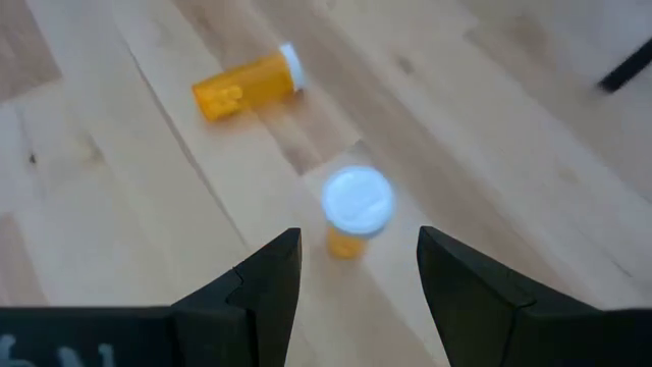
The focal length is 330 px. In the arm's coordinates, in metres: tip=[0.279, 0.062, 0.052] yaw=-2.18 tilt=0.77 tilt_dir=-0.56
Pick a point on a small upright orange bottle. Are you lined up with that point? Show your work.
Small upright orange bottle: pixel (350, 220)
Going straight down, the gripper lands at: (359, 245)
Error right in the image ≈ -0.003 m
Error up in the image ≈ 0.008 m
Image right, in the arm's axes = (cos(yaw), sin(yaw)) = (cos(-2.18), sin(-2.18)) = (-0.572, -0.820)
Image up, in the arm's axes = (-sin(yaw), cos(yaw)) = (0.820, -0.572)
Move = error right · image right + error up · image up = -0.003 · (-0.572, -0.820) + 0.008 · (0.820, -0.572) = (0.008, -0.002) m
Target = tip + move = (0.279, 0.062) + (0.008, -0.002) = (0.287, 0.060) m
Distance to move = √(0.008² + (-0.002)²) = 0.008 m
Lined up (within 0.02 m)? 0.008 < 0.02, so yes
